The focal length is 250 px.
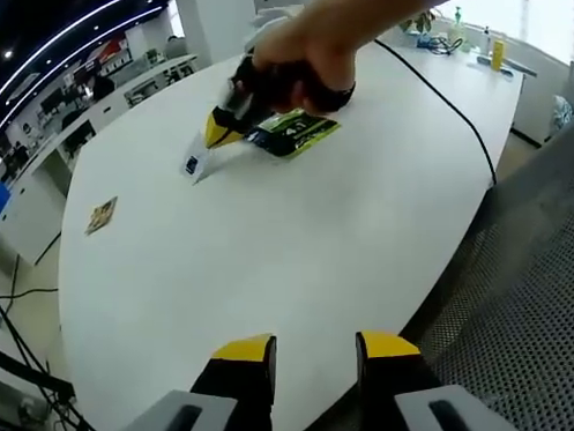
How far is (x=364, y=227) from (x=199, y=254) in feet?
0.52

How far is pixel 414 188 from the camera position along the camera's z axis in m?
0.23

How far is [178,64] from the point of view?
192.6 cm

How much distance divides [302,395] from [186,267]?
153 millimetres

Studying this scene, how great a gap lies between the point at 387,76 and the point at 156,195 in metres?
0.53

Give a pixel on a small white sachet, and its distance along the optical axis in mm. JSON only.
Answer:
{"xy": [195, 162], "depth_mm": 314}

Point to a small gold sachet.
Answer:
(102, 216)

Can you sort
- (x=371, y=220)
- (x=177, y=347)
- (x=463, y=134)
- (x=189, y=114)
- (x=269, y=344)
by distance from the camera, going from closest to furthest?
(x=269, y=344) → (x=177, y=347) → (x=371, y=220) → (x=463, y=134) → (x=189, y=114)

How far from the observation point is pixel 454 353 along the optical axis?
0.373 feet

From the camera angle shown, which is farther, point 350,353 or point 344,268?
point 344,268

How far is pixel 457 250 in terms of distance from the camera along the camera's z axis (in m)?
0.17

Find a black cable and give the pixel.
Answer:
(467, 120)

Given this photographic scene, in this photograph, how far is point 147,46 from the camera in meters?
3.91

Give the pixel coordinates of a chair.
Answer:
(557,302)

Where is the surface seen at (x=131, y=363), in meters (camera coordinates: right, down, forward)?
(-0.145, 0.128, 0.156)

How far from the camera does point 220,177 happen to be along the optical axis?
0.30 meters

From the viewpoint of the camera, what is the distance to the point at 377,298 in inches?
6.44

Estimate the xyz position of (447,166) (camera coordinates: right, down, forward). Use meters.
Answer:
(0.188, -0.060, 0.240)

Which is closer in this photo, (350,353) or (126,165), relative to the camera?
(350,353)

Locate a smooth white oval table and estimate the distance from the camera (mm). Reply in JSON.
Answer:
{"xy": [278, 244], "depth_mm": 215}

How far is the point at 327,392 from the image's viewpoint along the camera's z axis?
126mm

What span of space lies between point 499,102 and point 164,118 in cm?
82.1
